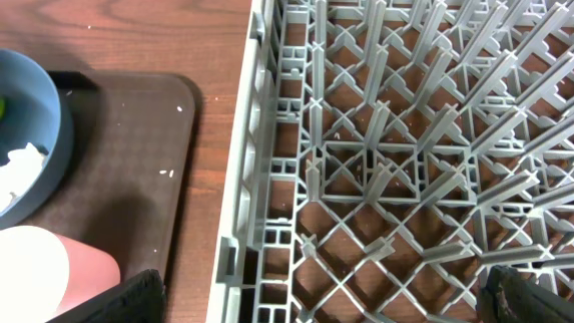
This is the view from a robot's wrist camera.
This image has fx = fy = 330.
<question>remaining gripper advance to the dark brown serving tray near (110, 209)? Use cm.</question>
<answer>Approximately 20 cm</answer>
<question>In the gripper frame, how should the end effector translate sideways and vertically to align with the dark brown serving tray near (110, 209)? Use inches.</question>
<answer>Left 8 in and down 4 in</answer>
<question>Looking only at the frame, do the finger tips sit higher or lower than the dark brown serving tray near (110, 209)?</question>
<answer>Lower</answer>
